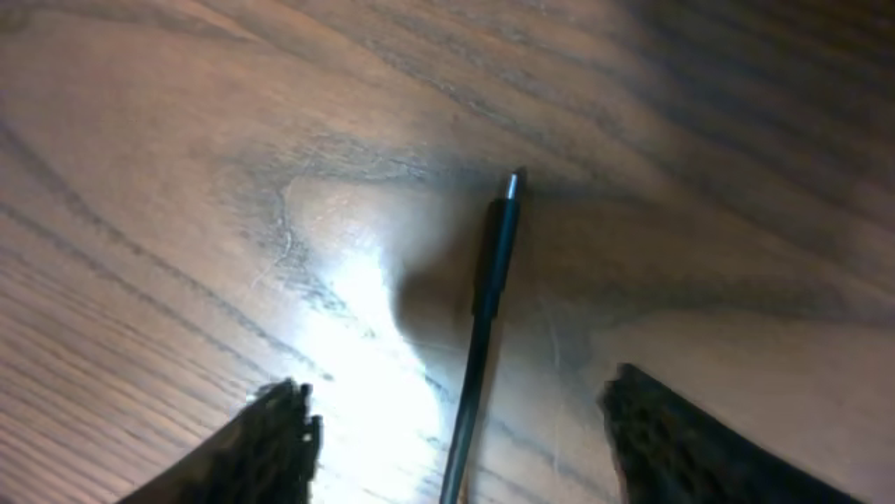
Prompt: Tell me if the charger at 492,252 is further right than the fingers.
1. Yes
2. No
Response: 1. Yes

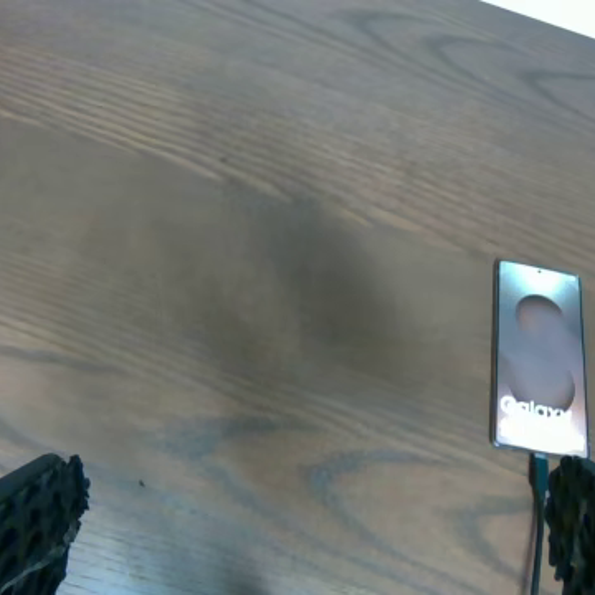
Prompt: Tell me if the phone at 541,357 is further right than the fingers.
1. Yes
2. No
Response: 1. Yes

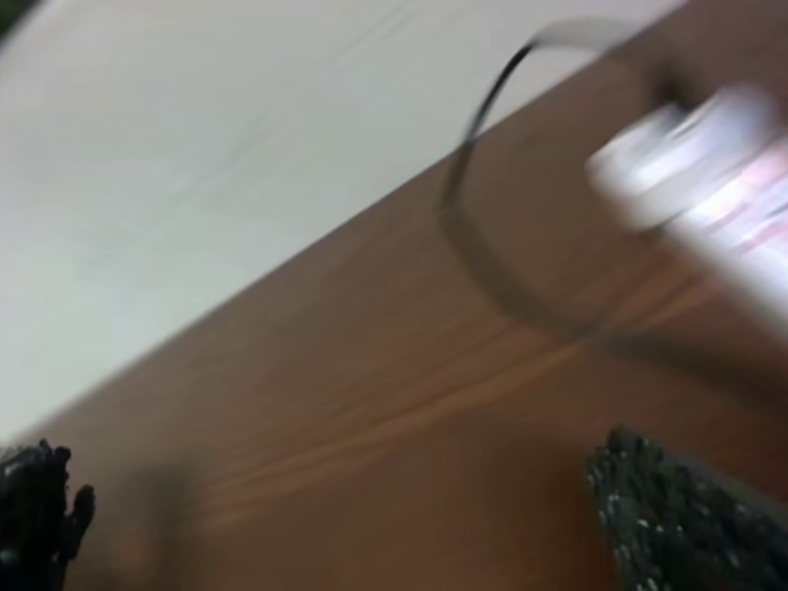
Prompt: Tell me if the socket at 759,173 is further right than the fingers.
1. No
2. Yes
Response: 2. Yes

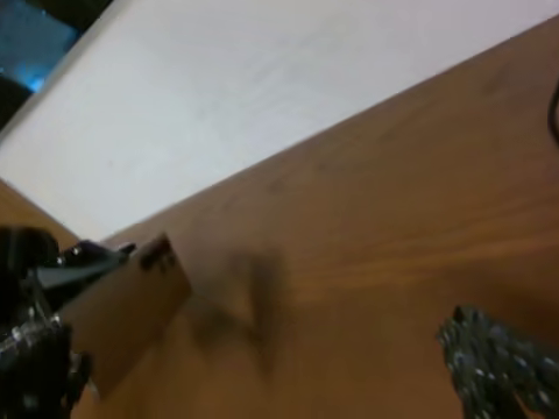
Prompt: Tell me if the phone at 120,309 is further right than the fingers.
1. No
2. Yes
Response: 1. No

